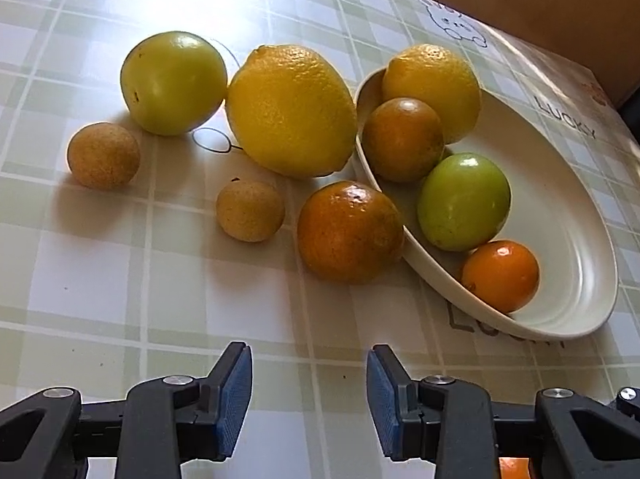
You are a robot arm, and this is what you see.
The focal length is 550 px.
Is the dark orange seen at x=350, y=231 narrow enough to fit between fingers with a 2 cm opening? Answer: no
In the camera view, which way is the cream plate seen at x=572, y=231 from the green fruit seen at x=173, y=82: left or right? Answer: right
Does the green fruit seen at x=173, y=82 come in narrower than 2 cm? Answer: no
